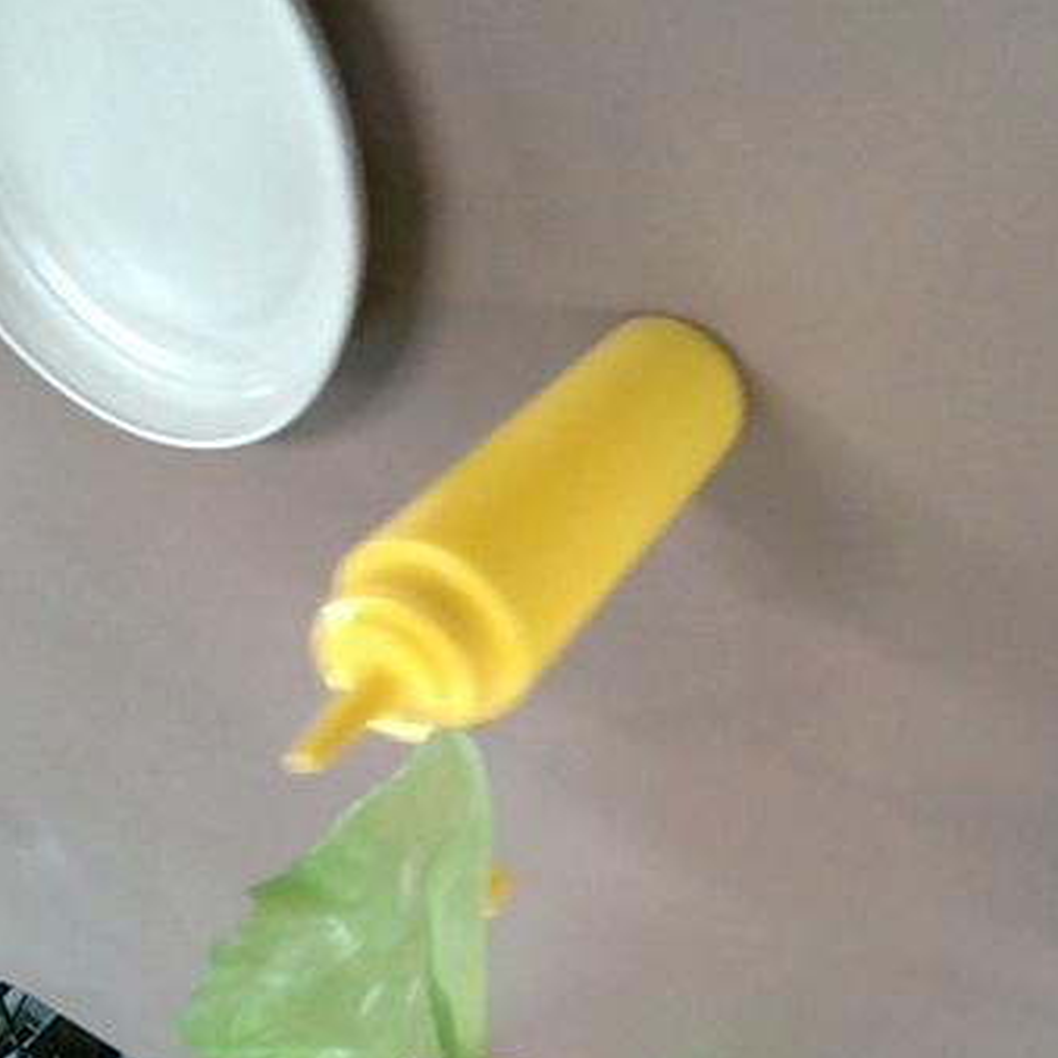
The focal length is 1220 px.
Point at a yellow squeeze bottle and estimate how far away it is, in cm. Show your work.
Pixel: (543, 524)
Edge pixels: (438, 476), (573, 636)
Apparent span = √((573 - 438)² + (636 - 476)²) = 209 px
Real span ≈ 4.7 cm
Distance = focal length · real span / apparent span = 1220 · 4.7 / 209 = 27.4 cm
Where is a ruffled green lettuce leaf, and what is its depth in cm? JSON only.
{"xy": [339, 962], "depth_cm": 15.4}
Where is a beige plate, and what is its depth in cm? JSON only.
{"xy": [104, 179], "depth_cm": 40.3}
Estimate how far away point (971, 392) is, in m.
0.309
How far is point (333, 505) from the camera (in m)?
0.451
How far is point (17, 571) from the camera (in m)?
0.583
